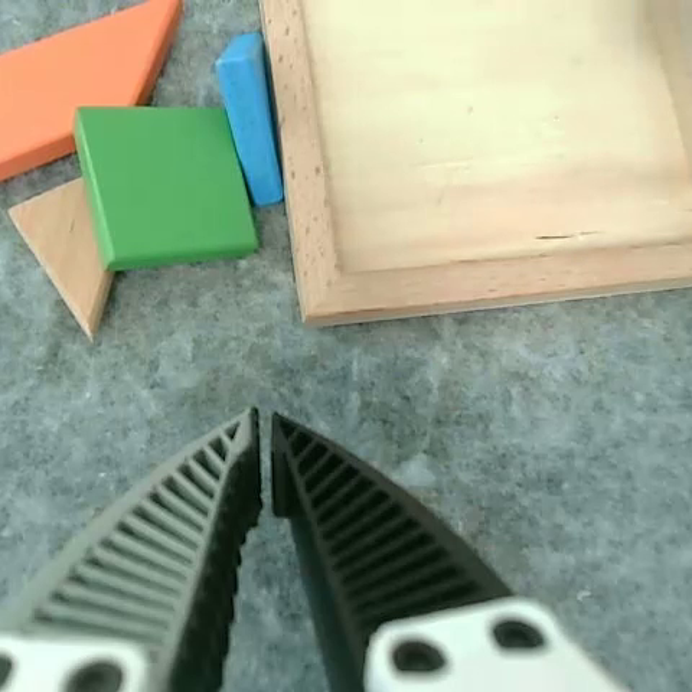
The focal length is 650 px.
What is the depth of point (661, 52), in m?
0.181
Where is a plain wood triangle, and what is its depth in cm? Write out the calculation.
Pixel: (68, 253)
Edge pixels: (44, 193), (99, 320)
Apparent size = √((99 - 44)² + (320 - 193)²) = 138 px
True size ≈ 3.3 cm
Distance from the camera = focal length × true size / apparent size = 650 × 3.3 / 138 = 15.5 cm
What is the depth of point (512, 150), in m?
0.172
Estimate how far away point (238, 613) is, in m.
0.141
